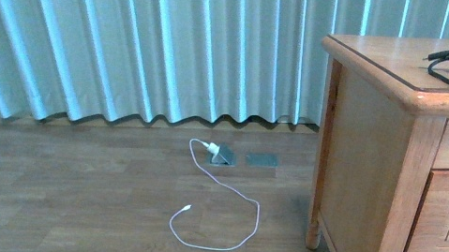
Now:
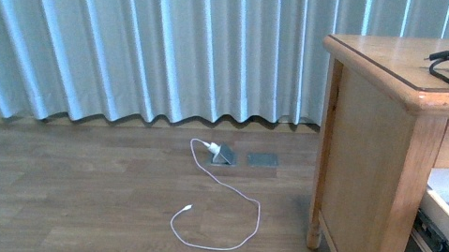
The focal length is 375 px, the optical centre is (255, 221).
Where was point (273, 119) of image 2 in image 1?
[272, 119]
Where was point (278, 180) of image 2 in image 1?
[278, 180]
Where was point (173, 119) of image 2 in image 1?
[173, 119]
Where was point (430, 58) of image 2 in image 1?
[429, 58]
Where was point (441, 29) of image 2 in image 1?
[440, 29]
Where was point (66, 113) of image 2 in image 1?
[65, 114]
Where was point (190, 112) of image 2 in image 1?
[189, 113]
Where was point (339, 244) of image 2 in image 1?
[338, 244]
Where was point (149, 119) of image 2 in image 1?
[148, 119]
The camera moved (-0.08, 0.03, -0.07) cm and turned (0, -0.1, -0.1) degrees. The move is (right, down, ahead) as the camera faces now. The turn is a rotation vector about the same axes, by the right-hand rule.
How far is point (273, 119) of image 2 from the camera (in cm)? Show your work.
Match in image 1: (272, 119)
Lens distortion: small
Without the rotation = (272, 119) rotated by (0, 0.1, 0.1) degrees = (273, 119)
Parallax in x = 273 − 273 = 0 px, too small to triangulate
Estimated depth ≈ 183.8 cm
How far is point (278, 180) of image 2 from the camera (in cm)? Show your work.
Match in image 1: (278, 180)
Lens distortion: small
Without the rotation = (278, 180) rotated by (0, 0.1, 0.1) degrees = (279, 180)
Parallax in x = 279 − 278 = 1 px, too small to triangulate
Estimated depth ≈ 137.5 cm
